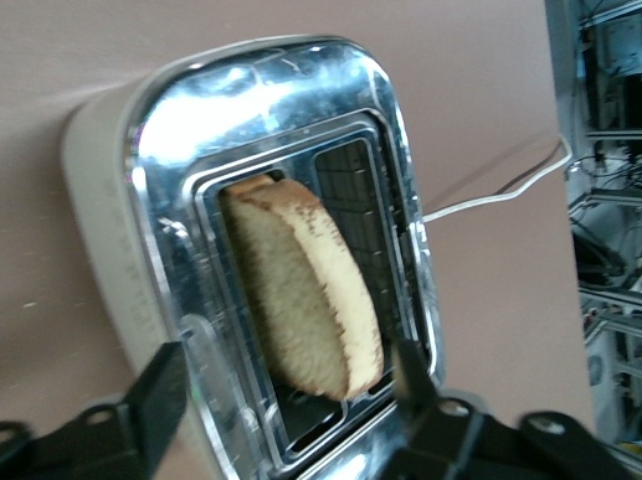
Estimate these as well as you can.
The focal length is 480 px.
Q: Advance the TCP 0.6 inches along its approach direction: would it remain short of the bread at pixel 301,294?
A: yep
